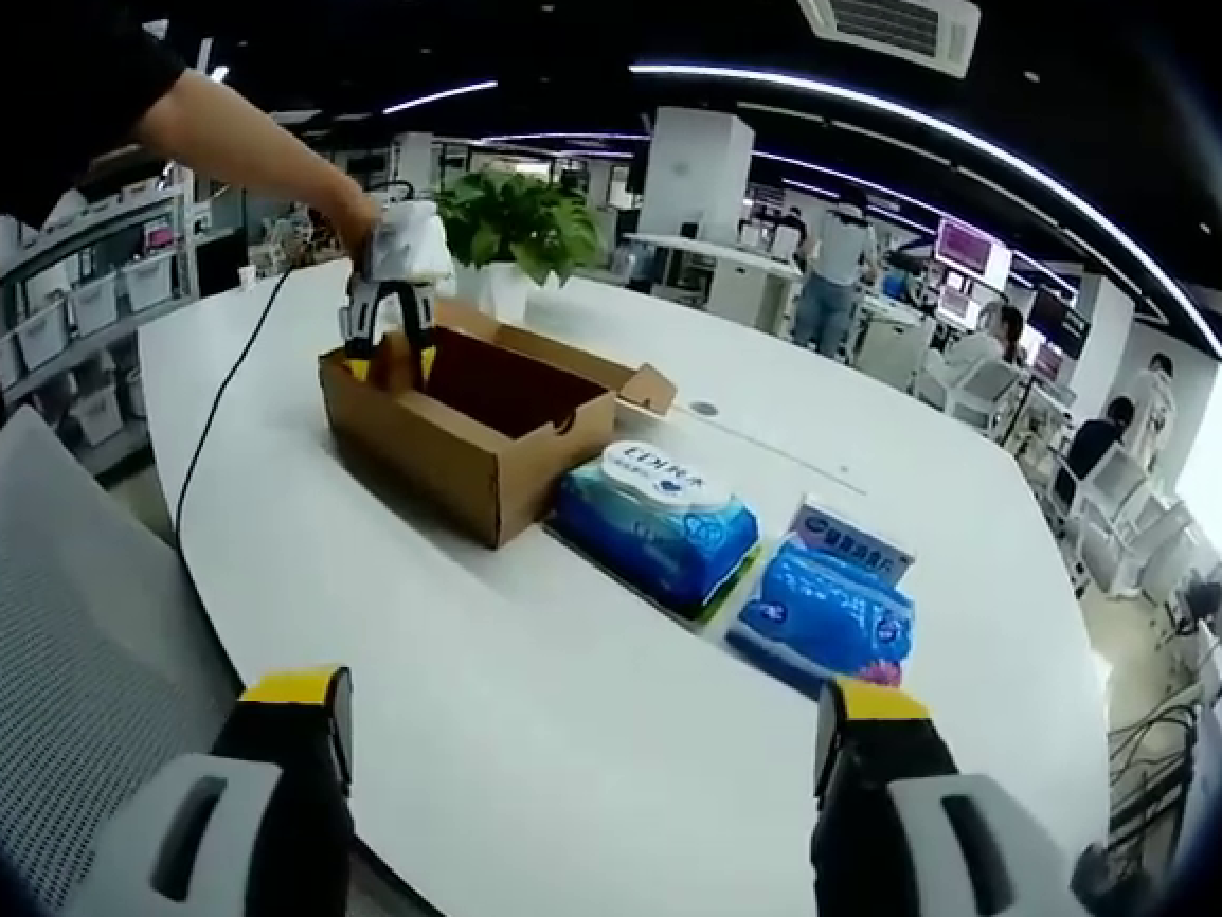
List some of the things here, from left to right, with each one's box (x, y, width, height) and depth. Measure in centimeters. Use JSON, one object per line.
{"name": "brown cardboard box", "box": [320, 301, 356, 245], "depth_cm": 49.0}
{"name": "green potted plant", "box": [438, 172, 163, 150], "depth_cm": 67.3}
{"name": "blue wet wipes pack", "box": [549, 443, 209, 173], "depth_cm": 30.9}
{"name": "blue wet wipes pack", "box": [726, 538, 187, 157], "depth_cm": 25.9}
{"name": "white office chair", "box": [856, 318, 80, 74], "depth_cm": 244.5}

